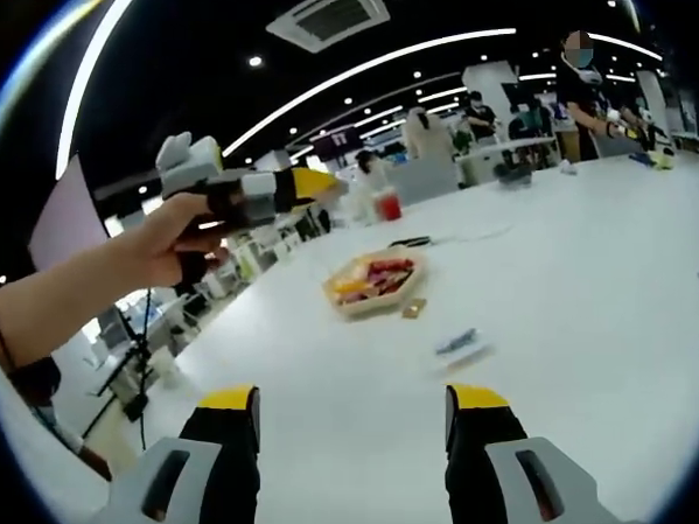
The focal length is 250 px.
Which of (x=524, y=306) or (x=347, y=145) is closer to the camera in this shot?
(x=524, y=306)

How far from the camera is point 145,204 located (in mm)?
3653

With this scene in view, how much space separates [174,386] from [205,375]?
0.123 meters

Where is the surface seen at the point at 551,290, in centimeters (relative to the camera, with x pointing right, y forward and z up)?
(27.2, 25.0, -3.4)

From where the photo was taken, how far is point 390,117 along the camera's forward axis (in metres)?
5.027

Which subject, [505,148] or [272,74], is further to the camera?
[272,74]

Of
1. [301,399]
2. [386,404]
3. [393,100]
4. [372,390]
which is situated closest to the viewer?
[386,404]

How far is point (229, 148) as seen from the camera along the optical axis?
159.66 inches

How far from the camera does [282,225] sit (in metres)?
3.731

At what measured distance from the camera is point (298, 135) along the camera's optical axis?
513.4 cm

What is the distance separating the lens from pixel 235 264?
4127 millimetres

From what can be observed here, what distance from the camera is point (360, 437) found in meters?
0.200

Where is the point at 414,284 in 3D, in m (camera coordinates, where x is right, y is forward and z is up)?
(0.115, 0.425, -0.039)

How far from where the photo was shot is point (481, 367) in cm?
21.5

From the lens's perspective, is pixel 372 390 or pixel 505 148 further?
pixel 505 148

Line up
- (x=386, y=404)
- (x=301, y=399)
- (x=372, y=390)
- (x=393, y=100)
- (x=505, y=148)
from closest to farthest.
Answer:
(x=386, y=404) < (x=372, y=390) < (x=301, y=399) < (x=505, y=148) < (x=393, y=100)

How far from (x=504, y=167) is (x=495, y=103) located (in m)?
4.945

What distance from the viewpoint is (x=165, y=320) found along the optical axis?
1844 mm

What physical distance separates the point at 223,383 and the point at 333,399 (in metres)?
0.255

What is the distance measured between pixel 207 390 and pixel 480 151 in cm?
317.4

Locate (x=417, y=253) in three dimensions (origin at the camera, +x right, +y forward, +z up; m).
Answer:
(0.133, 0.476, 0.017)

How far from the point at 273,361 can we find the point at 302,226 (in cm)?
390.7

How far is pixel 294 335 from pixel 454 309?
0.291m
